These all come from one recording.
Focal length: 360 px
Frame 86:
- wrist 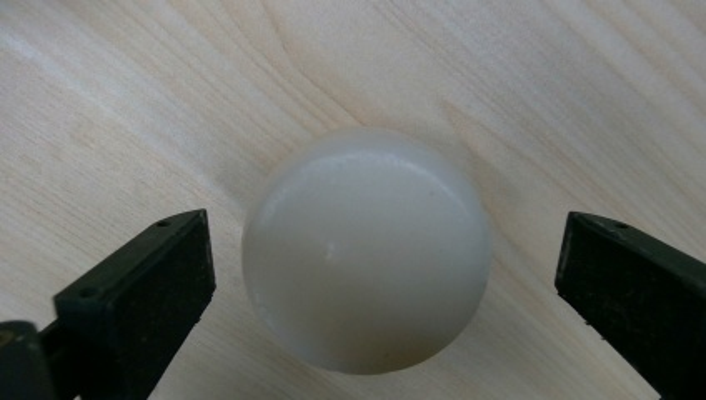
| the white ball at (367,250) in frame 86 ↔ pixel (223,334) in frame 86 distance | 7.3 cm. |
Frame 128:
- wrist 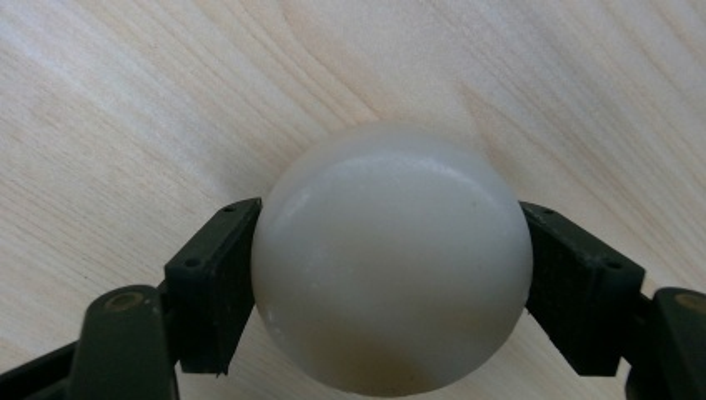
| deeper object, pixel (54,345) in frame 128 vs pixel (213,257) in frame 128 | Pixel (54,345) in frame 128. |
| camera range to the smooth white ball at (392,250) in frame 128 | 7.5 cm. |
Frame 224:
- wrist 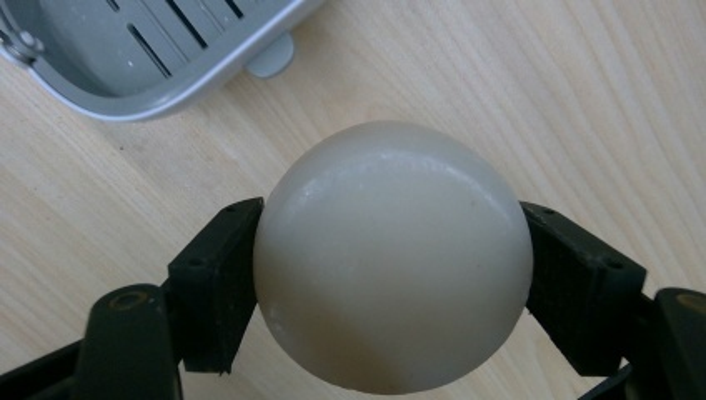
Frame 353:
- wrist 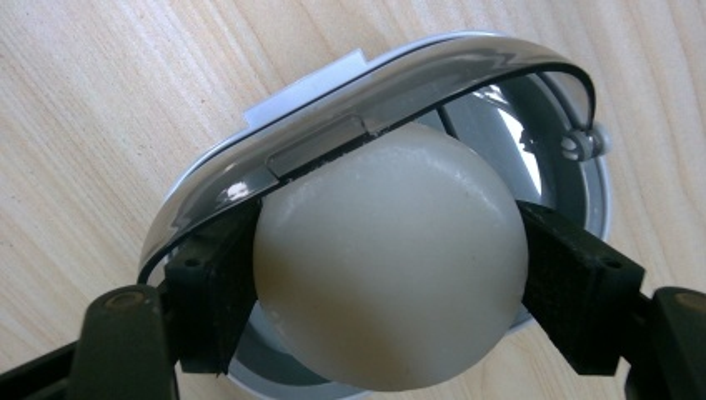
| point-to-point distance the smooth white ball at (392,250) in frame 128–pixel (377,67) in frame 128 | 5.3 cm. |
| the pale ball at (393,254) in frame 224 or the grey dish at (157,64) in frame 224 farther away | The grey dish. |
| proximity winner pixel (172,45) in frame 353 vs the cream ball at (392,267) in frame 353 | The cream ball at (392,267) in frame 353. |
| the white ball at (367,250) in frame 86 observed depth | 9.2 cm. |
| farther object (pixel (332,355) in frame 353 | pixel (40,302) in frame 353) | Pixel (40,302) in frame 353. |
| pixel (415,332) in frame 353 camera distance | 8.1 cm. |
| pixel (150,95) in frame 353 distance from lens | 13.2 cm. |
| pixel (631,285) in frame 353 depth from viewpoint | 6.6 cm. |
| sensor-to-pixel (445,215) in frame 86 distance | 9.2 cm. |
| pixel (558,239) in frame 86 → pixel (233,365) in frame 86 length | 12.6 cm. |
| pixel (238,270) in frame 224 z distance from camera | 7.7 cm. |
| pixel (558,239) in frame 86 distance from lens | 12.7 cm. |
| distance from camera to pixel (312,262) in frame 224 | 7.7 cm. |
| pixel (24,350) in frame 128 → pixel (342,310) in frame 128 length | 11.3 cm. |
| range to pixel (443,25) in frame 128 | 9.8 cm. |
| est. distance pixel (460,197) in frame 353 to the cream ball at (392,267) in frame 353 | 2.0 cm. |
